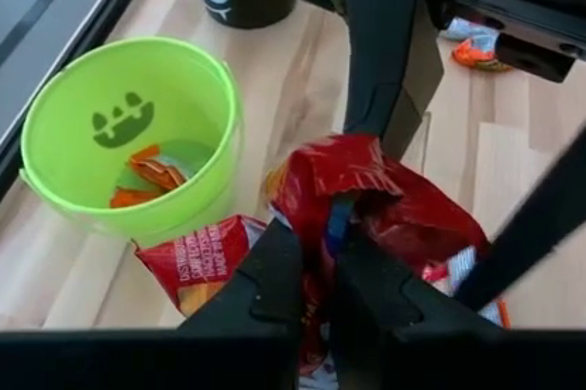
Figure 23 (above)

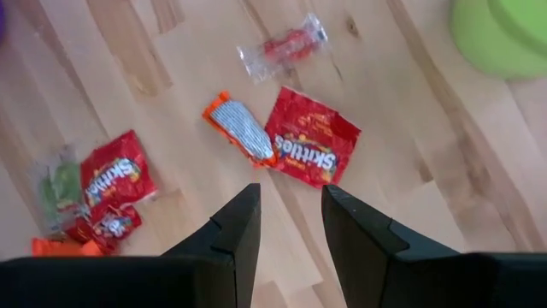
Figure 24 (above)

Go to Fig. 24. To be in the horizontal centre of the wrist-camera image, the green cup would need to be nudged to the left.
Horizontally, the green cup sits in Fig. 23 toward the left.
